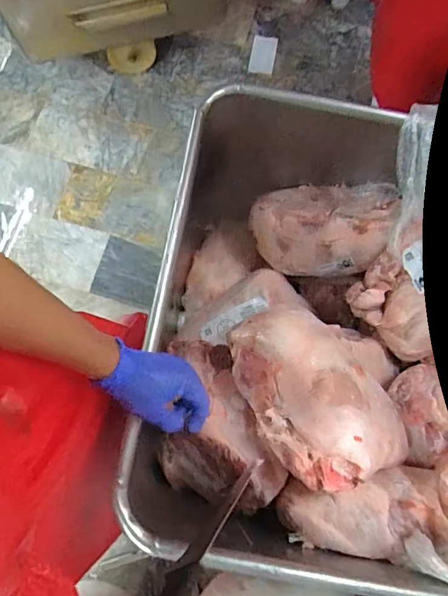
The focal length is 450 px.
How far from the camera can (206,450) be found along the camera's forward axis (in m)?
0.682

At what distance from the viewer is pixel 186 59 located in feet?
5.068

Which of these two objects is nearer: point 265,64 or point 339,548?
point 339,548

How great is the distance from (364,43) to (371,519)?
5.043 feet

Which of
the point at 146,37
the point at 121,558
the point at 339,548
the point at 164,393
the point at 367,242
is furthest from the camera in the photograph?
the point at 146,37

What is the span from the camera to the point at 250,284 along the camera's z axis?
3.081 ft

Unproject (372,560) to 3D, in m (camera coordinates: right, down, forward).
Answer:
(0.206, 0.366, 0.623)

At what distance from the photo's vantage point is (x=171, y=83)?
5.066 feet

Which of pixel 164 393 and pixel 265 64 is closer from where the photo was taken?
pixel 164 393

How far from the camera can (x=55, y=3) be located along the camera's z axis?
3.841ft

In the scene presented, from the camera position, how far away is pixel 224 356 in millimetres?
742

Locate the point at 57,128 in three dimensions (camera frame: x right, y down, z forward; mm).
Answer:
(-563, -574, 1510)

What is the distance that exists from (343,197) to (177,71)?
0.979 m

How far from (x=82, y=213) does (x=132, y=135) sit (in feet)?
1.035

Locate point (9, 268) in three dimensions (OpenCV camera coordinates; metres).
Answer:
(-0.191, -0.027, 0.398)

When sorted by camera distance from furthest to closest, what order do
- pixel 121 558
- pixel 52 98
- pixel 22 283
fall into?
1. pixel 52 98
2. pixel 121 558
3. pixel 22 283

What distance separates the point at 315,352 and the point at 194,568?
0.312 meters

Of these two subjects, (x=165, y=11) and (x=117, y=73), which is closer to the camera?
(x=165, y=11)

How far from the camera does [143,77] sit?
1.551m

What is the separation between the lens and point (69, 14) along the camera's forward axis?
1.203 meters

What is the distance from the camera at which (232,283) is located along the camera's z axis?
3.286ft

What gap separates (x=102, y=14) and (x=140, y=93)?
0.976 feet

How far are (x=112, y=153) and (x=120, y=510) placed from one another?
1221mm
